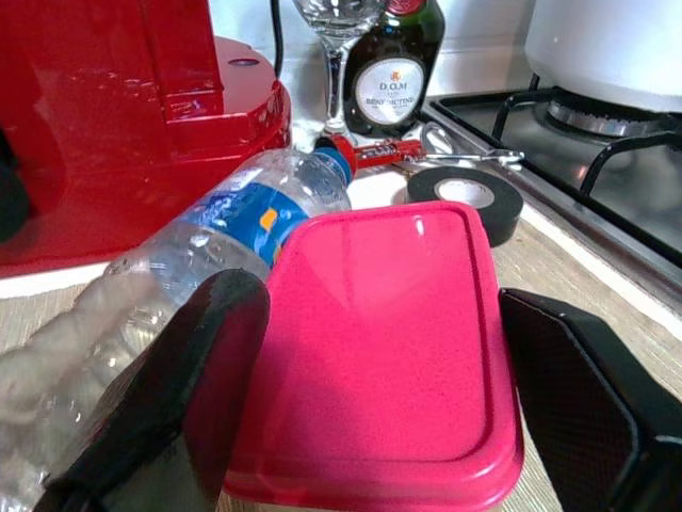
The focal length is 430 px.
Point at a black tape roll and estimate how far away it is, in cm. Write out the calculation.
Position in the image: (498, 203)
Edges: (420, 171), (517, 223)
Apparent size = √((517 - 420)² + (223 - 171)²) = 110 px
True size ≈ 7.4 cm
Depth = focal length · true size / apparent size = 430 · 7.4 / 110 = 28.9 cm
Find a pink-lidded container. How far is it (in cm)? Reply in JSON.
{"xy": [382, 408], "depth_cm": 8.8}
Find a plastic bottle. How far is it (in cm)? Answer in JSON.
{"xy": [55, 378], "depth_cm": 11.0}
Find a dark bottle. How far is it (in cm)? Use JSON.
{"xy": [389, 68], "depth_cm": 34.5}
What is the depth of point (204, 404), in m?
0.063
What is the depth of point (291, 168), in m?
0.199
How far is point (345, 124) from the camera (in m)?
0.377
